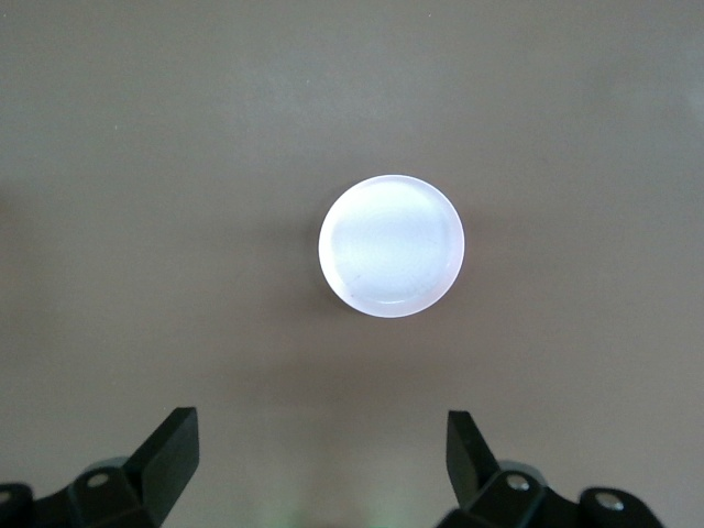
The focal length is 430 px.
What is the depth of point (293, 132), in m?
0.521
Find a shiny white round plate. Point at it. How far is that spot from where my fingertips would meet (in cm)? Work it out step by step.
Where the fingertips would meet: at (326, 420), depth: about 16.4 cm
Shiny white round plate: at (392, 235), depth: about 55.3 cm
Ahead = object depth - fingertip depth = 55.3 - 16.4 = 38.9 cm
Right of the fingertips: about 5.9 cm
Down from the fingertips: about -9.9 cm
Straight-line distance = sqrt(ahead^2 + right^2 + down^2) = sqrt(38.9^2 + 5.9^2 + (-9.9)^2) = 40.6 cm
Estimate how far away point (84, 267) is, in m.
0.559
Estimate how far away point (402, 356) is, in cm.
59.9
